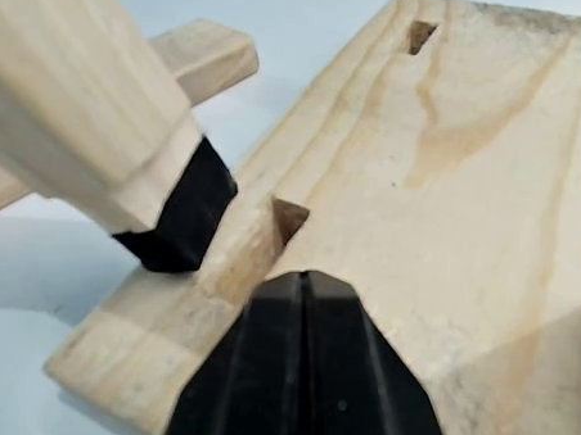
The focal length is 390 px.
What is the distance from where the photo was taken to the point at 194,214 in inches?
4.13

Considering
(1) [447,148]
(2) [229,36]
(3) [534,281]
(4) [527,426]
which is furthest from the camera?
(2) [229,36]

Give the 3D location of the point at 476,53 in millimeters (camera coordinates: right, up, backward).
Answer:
(78, 68, -174)

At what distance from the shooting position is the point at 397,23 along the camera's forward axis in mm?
198

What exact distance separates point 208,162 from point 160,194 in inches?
0.83

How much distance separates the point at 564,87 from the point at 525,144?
1.61 inches

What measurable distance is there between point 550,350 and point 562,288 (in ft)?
0.061

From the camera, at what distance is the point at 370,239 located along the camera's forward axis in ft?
0.362

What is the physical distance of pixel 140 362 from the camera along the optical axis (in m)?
0.088

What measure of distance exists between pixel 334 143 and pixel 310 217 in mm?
35

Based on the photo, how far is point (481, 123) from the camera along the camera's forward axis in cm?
14.2

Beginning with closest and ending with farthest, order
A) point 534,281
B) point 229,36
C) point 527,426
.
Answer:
point 527,426, point 534,281, point 229,36

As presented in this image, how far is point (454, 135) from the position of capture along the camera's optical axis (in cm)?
13.8

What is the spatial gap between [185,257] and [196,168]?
2.4 centimetres

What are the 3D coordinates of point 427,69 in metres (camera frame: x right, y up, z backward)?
(0.055, 0.059, -0.168)

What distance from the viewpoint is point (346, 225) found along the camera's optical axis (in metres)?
0.115

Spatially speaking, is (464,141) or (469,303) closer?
(469,303)

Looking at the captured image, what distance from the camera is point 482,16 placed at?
0.647 feet

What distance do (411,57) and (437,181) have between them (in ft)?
0.250

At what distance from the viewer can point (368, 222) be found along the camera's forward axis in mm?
115

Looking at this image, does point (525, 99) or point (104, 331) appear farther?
point (525, 99)

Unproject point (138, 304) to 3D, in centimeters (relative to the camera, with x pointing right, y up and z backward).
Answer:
(-3.9, -2.3, -9.9)

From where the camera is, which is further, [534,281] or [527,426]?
[534,281]
